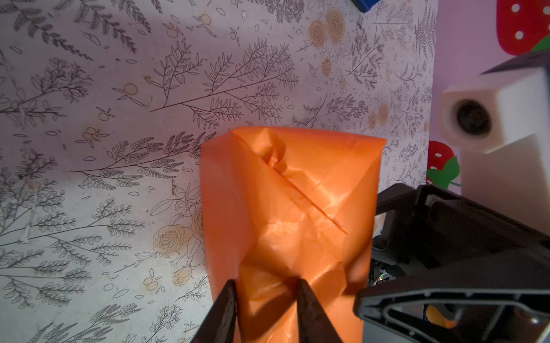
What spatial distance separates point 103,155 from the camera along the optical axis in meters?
0.142

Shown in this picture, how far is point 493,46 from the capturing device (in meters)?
0.410

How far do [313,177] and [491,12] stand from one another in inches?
24.94

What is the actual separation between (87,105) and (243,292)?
0.515 feet

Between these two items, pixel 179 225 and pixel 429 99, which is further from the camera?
pixel 429 99

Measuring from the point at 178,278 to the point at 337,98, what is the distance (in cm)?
28.7

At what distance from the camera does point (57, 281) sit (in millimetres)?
137

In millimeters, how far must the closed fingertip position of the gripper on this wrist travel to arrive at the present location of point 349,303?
54

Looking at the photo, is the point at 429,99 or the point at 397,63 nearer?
the point at 397,63

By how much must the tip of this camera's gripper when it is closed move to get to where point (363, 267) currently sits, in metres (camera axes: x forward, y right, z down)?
(0.019, 0.057, 0.000)

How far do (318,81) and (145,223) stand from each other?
9.69 inches

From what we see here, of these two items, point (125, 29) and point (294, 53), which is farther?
point (294, 53)

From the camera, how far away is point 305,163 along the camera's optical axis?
84 mm

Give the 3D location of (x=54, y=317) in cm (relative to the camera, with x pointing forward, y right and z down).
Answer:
(13.9, -15.5, 9.4)

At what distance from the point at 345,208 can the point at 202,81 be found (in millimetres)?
156

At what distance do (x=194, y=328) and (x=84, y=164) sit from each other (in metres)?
0.177

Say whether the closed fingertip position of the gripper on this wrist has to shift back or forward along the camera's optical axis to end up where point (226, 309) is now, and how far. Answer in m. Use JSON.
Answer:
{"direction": "back", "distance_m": 0.022}

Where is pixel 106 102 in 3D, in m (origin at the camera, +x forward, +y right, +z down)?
(0.139, -0.116, -0.051)

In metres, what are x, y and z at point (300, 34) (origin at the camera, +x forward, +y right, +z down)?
(0.225, 0.037, -0.158)

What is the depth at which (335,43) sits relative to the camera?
0.855ft

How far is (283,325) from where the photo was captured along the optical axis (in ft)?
0.263

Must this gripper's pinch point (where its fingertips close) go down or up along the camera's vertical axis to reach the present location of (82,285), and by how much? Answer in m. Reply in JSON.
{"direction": "down", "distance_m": 0.025}

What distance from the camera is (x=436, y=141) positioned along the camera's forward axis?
20.72 inches

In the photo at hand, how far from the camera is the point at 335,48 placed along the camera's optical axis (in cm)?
26.2

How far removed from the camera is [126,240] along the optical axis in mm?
157

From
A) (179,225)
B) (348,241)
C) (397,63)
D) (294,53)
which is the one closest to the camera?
(348,241)

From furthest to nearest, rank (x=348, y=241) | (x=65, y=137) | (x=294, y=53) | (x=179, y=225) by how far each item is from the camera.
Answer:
(x=294, y=53) → (x=179, y=225) → (x=65, y=137) → (x=348, y=241)
